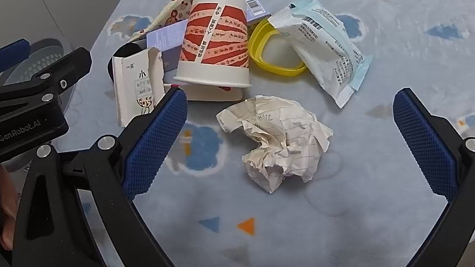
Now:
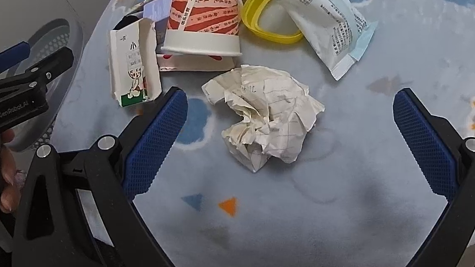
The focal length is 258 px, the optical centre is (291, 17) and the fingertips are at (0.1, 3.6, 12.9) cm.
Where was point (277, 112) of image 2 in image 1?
[293, 138]
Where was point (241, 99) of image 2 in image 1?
[256, 127]
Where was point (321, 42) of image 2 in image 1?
[324, 75]
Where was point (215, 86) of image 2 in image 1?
[228, 115]
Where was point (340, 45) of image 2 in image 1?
[342, 77]
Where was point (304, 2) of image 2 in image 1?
[310, 39]
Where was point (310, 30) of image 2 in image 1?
[314, 64]
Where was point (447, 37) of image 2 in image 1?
[433, 67]
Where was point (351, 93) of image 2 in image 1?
[351, 119]
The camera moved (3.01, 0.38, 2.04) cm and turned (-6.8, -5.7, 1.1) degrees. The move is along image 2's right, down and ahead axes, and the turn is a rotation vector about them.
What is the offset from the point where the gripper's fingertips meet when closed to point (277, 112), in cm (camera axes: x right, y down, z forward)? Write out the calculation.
Match in image 1: (293, 138)
Lens distortion: large, but it mostly cancels out here
With the camera's turn undone = (293, 138) rotated by (6.8, 5.7, -1.1) degrees = (320, 103)
Shift in x = 320 − 277 = 43 px
Pixels from centre = 320 − 291 = 29 px
Depth = (focal length × move right − pixels from centre × move ahead) ÷ shift = (258 × 3.01 − 29 × 2.04) ÷ 43 = (776.58 − 59.16) ÷ 43 = 717.42 ÷ 43 = 16.7 cm
Right of the camera ≈ -1.0 cm
Down from the camera ≈ 6.5 cm
Offset = (right, down, depth) − fingertips = (-1.0, 6.5, 16.7) − (0.1, 3.6, 12.9) = (-1.1, 2.9, 3.8) cm
Between the fingers? no
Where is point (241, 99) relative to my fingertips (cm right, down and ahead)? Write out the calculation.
Match in image 1: (256, 127)
Lens distortion: small
With the camera's turn undone = (256, 127) rotated by (6.8, 5.7, -1.1) degrees = (285, 92)
Shift in x = 285 − 241 = 44 px
Pixels from centre = 285 − 291 = -6 px
Depth = (focal length × move right − pixels from centre × move ahead) ÷ shift = (258 × 3.01 − (-6) × 2.04) ÷ 44 = (776.58 − (-12.24)) ÷ 44 = 788.82 ÷ 44 = 17.9 cm
Right of the camera ≈ -3.6 cm
Down from the camera ≈ 6.0 cm
Offset = (right, down, depth) − fingertips = (-3.6, 6.0, 17.9) − (0.1, 3.6, 12.9) = (-3.7, 2.4, 5.0) cm
Between the fingers? no
